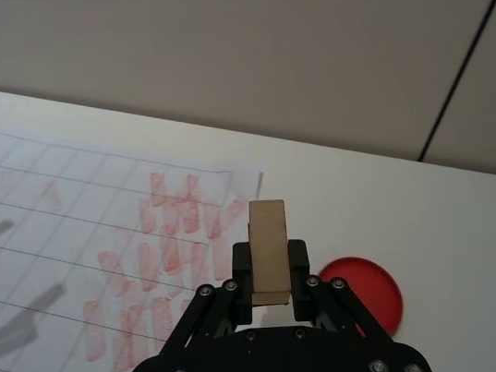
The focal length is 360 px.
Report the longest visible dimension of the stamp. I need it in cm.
It measures roughly 5 cm.
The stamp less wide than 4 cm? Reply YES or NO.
YES
